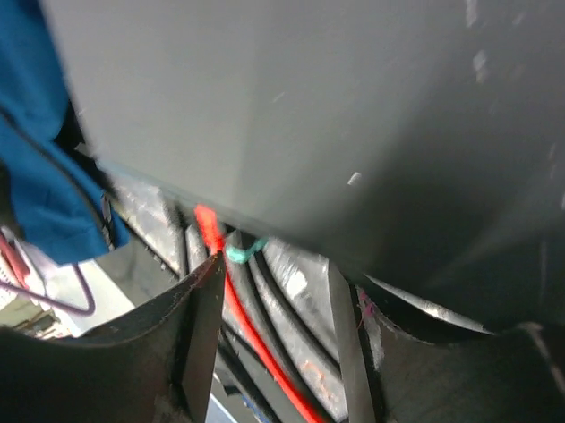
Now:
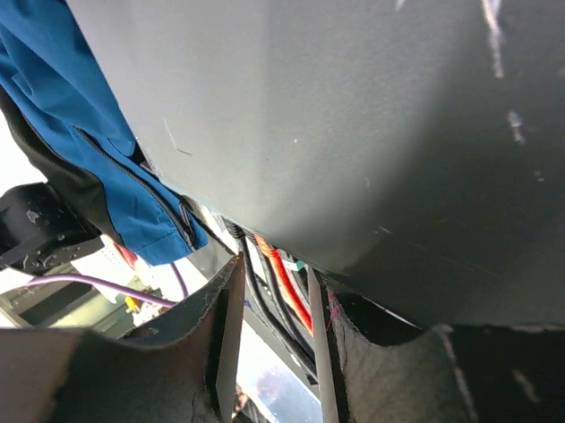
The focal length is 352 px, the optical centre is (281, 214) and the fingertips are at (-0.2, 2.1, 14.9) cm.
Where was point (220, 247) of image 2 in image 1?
[142, 248]
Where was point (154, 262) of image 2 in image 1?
[61, 261]
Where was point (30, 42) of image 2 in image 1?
out of view
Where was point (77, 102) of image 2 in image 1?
[1, 66]
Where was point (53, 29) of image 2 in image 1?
out of view
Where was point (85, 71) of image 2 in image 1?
[24, 32]
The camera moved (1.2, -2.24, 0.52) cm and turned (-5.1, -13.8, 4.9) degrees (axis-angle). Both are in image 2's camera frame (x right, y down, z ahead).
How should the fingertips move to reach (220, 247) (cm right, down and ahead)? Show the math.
Same point in image 1: (142, 248)
Lens distortion: small
Corrected for the turn = (142, 248) rotated by (5.1, 13.8, -4.9) degrees = (235, 223)
Disparity in y = 223 - 247 = -24 px
Pixels from centre = 223 - 214 = 9 px
Depth = (focal length · move down - pixels from centre · move ahead) / disparity = (352 · (-2.24) - 9 · 0.52) / (-24) = (-788.48 - 4.68) / (-24) = -793.16 / (-24) = 33.0 cm
Right of the camera = (x - centre x) · depth / focal length = (220 - 281) · 33.0 / 352 = -5.7 cm
Down from the camera = (y - centre y) · depth / focal length = (247 - 214) · 33.0 / 352 = 3.1 cm
From the fingertips = (right, down, depth) - fingertips = (-5.7, 3.1, 33.0) - (-0.2, 2.1, 14.9) = (-5.5, 1.0, 18.1) cm
Between the fingers? no
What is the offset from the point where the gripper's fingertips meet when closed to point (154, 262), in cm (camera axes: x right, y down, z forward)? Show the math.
Same point in image 1: (61, 261)
Lens distortion: small
Corrected for the turn = (61, 261) rotated by (5.1, 13.8, -4.9) degrees = (169, 239)
Disparity in y = 239 - 262 = -23 px
Pixels from centre = 239 - 214 = 25 px
Depth = (focal length · move down - pixels from centre · move ahead) / disparity = (352 · (-2.24) - 25 · 0.52) / (-23) = (-788.48 - 13) / (-23) = -801.48 / (-23) = 34.8 cm
Right of the camera = (x - centre x) · depth / focal length = (154 - 281) · 34.8 / 352 = -12.6 cm
Down from the camera = (y - centre y) · depth / focal length = (262 - 214) · 34.8 / 352 = 4.7 cm
From the fingertips = (right, down, depth) - fingertips = (-12.6, 4.7, 34.8) - (-0.2, 2.1, 14.9) = (-12.4, 2.6, 19.9) cm
Between the fingers? no
